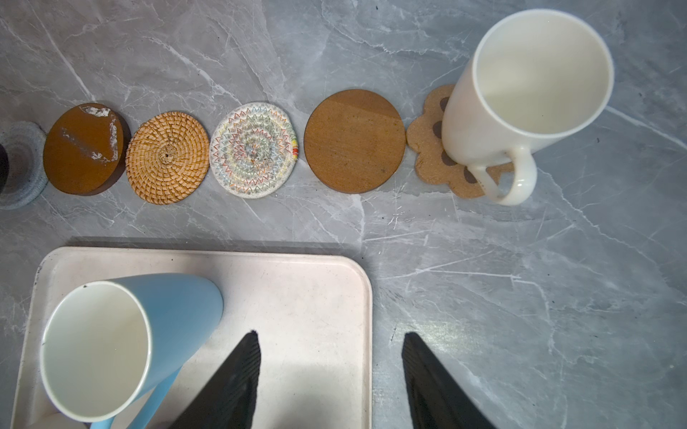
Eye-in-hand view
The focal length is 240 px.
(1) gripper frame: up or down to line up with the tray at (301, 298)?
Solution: Down.
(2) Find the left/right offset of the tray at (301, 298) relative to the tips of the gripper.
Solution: Left by 3.2 centimeters.
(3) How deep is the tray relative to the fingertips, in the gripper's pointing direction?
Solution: About 12.3 centimeters.
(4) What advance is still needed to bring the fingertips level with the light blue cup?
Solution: About 8.5 centimeters.
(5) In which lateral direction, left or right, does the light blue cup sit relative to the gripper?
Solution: Left.
